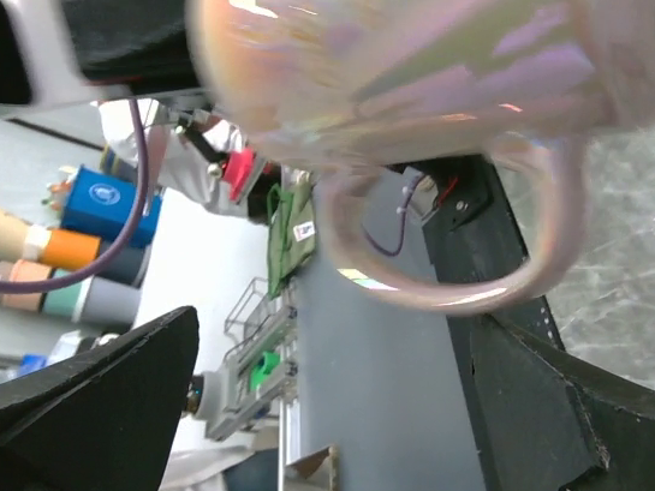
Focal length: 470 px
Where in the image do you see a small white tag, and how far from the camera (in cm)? (305, 228), 96.2 centimeters
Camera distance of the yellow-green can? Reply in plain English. I don't see any yellow-green can in this image.
